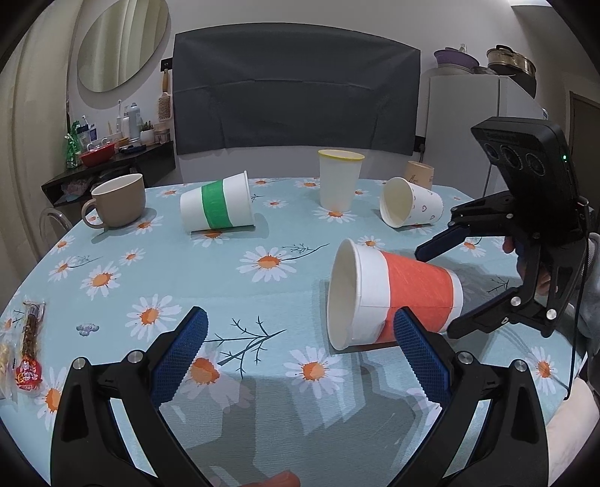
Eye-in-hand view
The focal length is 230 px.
Range to the beige mug near column 120, row 200?
Answer:
About 10.5 inches.
Measure how much further back the green-banded paper cup near column 215, row 206 is relative to the orange-banded paper cup near column 394, row 295.
Answer:
About 5.4 inches.
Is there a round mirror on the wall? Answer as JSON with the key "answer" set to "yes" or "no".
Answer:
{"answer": "yes"}
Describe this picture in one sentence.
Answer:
A gripper's view looks across a table in a room, with several cups spread over its surface and a second black gripper device reaching in from the right.
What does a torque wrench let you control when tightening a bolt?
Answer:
How much turning force is applied
Estimate the camera's range to the yellow-rimmed cup near column 339, row 180.
Answer:
About 13.0 inches.
From where this photo was taken, how far away is the heart-print cup near column 408, row 202?
Answer:
About 11.4 inches.
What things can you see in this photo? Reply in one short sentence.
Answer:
I can see paper cups, a mug, a flowered tablecloth, gripper jaws, a round mirror and a shelf of bottles.
